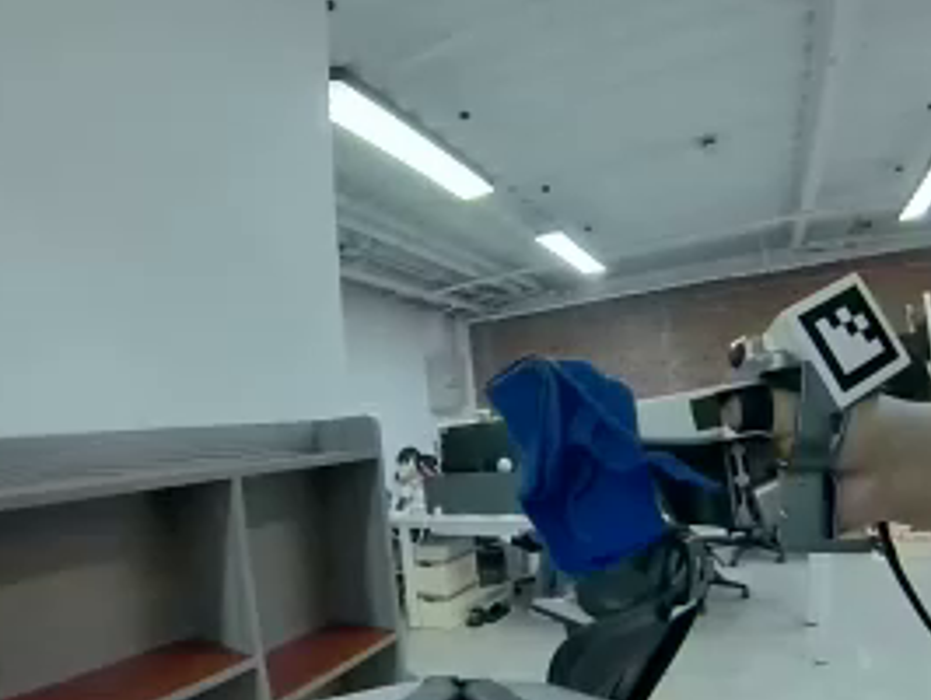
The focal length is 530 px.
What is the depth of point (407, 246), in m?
3.996
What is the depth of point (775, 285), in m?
4.324
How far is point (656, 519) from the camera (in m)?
0.304
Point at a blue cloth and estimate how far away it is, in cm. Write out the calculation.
Pixel: (572, 421)
Edges: (499, 375), (650, 540)
Span in pixels = sqrt((650 - 499)^2 + (540 - 375)^2) = 224 px
Real span ≈ 13.9 cm
Distance = focal length * real span / span in pixels = 530 * 13.9 / 224 = 32.9 cm
